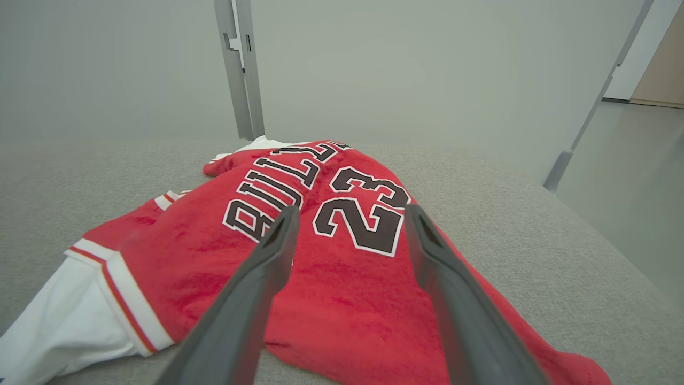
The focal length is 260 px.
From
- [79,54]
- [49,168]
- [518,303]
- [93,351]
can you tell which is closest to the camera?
[93,351]

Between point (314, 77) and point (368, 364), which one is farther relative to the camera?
point (314, 77)

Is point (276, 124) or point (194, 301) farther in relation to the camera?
point (276, 124)

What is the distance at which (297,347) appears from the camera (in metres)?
0.16

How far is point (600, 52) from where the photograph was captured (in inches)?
26.12

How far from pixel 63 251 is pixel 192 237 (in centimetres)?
13.7

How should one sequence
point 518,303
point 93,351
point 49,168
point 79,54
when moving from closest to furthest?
1. point 93,351
2. point 518,303
3. point 49,168
4. point 79,54

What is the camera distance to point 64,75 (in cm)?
63.6

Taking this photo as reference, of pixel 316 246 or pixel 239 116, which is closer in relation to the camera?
pixel 316 246

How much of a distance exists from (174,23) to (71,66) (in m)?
0.30

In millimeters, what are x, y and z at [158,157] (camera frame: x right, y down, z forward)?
(-262, -51, 369)

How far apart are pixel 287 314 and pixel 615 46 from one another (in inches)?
39.99

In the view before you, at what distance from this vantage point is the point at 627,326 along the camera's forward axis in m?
0.20

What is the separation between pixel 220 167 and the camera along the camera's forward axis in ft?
1.03

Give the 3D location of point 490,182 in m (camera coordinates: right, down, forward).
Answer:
(0.211, -0.015, 0.373)

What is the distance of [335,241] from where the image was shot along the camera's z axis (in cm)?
22.3

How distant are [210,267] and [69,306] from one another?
8.2cm

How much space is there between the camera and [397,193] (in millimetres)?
253

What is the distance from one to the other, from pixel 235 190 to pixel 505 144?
0.84 m

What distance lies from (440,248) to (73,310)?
0.686ft

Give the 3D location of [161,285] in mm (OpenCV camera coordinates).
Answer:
(-118, 60, 167)

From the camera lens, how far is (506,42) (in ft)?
2.12

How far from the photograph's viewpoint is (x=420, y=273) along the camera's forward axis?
86mm
